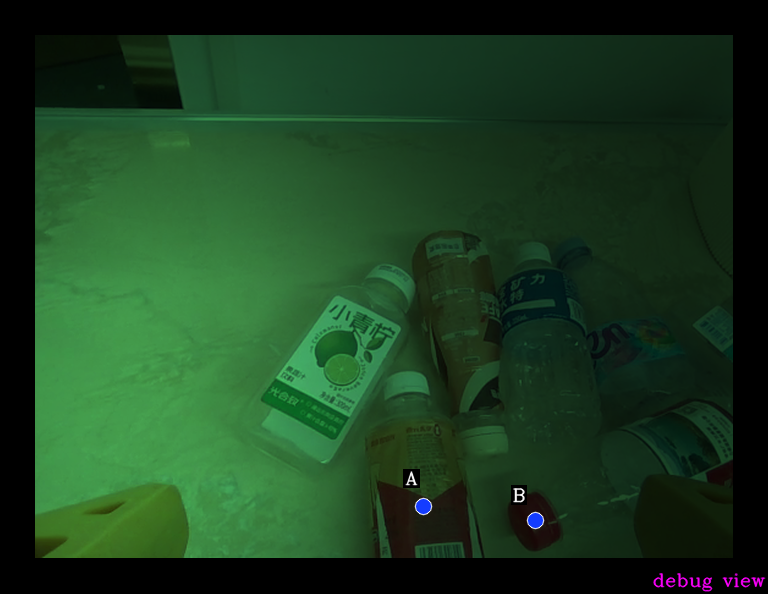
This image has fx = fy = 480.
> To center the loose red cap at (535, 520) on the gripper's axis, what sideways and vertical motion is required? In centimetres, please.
7.7 centimeters to the right, 15.4 centimeters down.
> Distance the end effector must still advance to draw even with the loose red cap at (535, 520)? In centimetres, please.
~13.2 centimeters.
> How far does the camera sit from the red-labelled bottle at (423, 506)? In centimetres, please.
~25.0 centimeters.
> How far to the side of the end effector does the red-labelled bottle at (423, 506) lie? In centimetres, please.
1.0 centimeters to the right.
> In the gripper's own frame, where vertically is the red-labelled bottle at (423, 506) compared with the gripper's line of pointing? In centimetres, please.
12.3 centimeters down.
